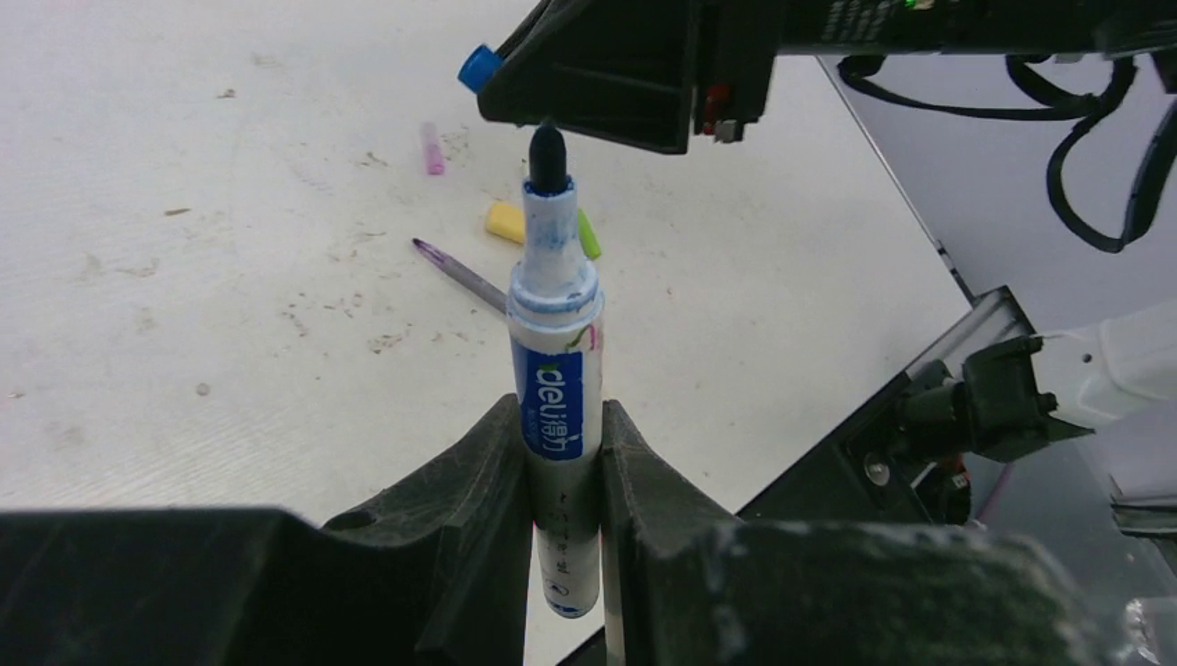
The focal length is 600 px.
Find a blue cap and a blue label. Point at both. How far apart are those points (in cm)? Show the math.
Blue cap: at (483, 63), depth ≈ 22.1 cm
Blue label: at (550, 373), depth ≈ 8.9 cm
Offset in the image plane ≈ 11.2 cm
Depth offset = 22.1 − 8.9 = 13.2 cm
Total distance = √(offset in the image plane² + depth offset²) = √(11.2² + 13.2²) = 17.3 cm
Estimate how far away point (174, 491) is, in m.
0.306
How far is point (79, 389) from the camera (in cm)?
30.2
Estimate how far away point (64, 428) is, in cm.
29.5
